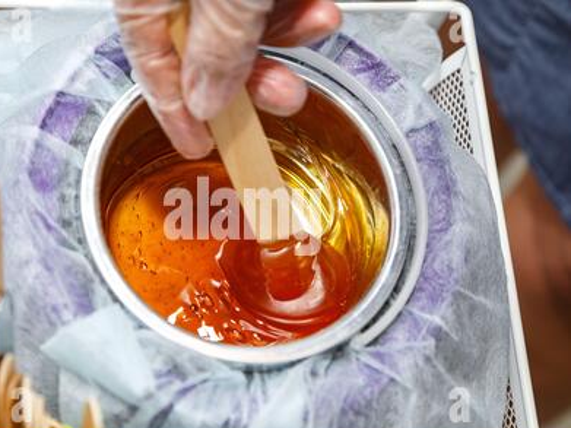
Prompt: Distance of the metal wax container near <326, 129> relative to the spot at <330, 351>? Use m.
Response: 0.095 m

Prompt: What distance separates the spot at <313, 250> from the camera? Use m.
Response: 0.487 m

Prompt: Range to the metal wax container? Use m.
Response: 0.489 m

Prompt: distance camera the spot at <138, 273>
Use m.
Response: 0.477 m

